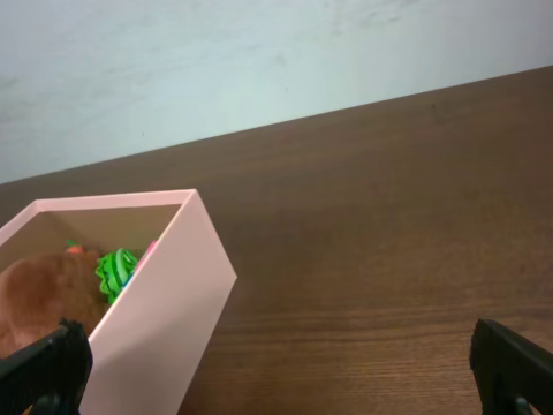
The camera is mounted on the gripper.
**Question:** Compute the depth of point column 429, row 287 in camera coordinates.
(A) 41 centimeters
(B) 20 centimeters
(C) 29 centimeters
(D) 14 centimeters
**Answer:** C

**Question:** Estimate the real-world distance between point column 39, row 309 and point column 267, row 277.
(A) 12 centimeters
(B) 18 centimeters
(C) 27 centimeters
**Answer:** B

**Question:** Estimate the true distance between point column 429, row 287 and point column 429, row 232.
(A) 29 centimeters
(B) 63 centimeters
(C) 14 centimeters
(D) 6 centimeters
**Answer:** D

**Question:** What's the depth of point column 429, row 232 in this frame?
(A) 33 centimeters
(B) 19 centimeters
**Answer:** A

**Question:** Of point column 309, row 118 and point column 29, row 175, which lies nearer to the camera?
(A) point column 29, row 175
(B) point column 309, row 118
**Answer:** B

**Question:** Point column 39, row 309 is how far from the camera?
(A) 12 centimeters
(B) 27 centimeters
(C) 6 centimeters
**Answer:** B

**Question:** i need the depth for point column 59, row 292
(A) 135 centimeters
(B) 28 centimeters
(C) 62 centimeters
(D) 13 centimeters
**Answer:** B

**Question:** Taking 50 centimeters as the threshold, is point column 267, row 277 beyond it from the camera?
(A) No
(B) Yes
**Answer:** A

